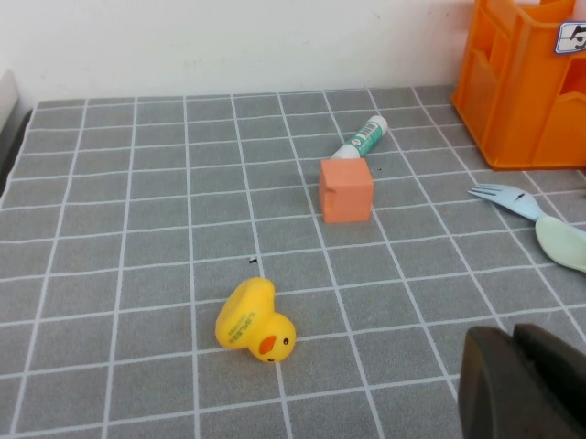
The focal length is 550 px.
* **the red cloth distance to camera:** No red cloth visible.
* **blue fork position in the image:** column 508, row 200
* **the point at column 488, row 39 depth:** 20.4 inches.
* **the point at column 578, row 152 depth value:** 19.3 inches.
